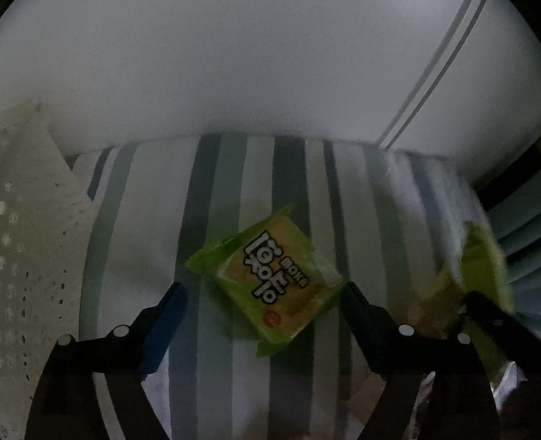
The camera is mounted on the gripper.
Find the depth of pixel (94, 224). Tell me briefly. Depth: 5.0 inches.
How far does pixel (388, 333) lie from the point of view of this shot? Tell me briefly. About 2.7 inches from the camera.
For this image, determine the depth of pixel (123, 288). Tell me briefly. That's 4.6 inches.
What's the range from the camera to pixel (339, 392)? Tell me briefly. It's 4.6 inches away.
Report the depth value at pixel (153, 315). Tell me briefly. Its depth is about 3.1 inches.
Would you say pixel (367, 145) lies more than 4 inches from where the camera is? Yes
I want to know how far pixel (173, 51) is from the camera. Tell me briefly. Around 3.7 inches.
